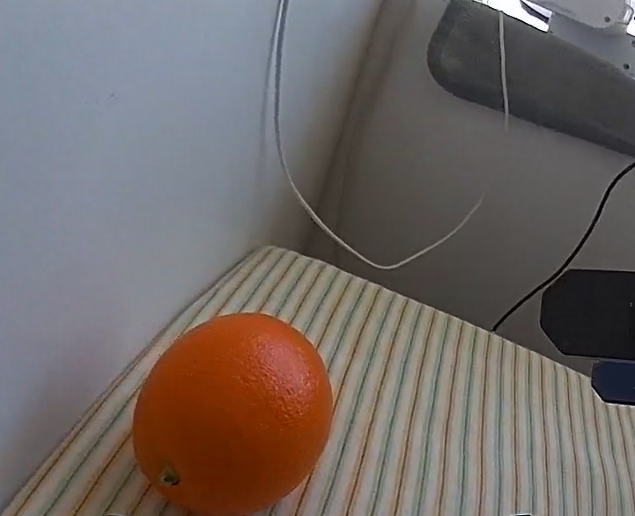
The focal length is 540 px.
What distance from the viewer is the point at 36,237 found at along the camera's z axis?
136 mm

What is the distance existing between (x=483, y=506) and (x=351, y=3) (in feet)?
1.010

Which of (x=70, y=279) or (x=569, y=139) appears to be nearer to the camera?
(x=70, y=279)

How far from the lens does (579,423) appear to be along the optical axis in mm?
268

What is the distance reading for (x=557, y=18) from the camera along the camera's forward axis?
17.01 inches

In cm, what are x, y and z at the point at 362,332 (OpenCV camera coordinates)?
(2.4, 3.9, 28.3)

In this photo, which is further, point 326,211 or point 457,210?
point 326,211

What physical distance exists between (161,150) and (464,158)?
30.4 cm

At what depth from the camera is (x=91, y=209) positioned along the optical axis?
159mm

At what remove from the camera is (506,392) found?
0.273 meters

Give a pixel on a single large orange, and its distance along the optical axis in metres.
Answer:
(233,414), 0.148 metres

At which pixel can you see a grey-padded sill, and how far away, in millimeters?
(577,92), 391 millimeters

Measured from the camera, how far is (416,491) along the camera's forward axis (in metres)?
0.198

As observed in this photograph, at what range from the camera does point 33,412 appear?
15.5cm

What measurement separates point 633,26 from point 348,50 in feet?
2.091

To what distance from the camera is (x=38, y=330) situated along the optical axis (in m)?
0.149

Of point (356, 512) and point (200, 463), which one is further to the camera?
point (356, 512)

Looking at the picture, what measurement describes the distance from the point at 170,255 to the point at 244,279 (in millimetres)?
74

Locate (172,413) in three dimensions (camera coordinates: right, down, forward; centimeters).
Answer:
(-4.2, 4.3, 14.6)
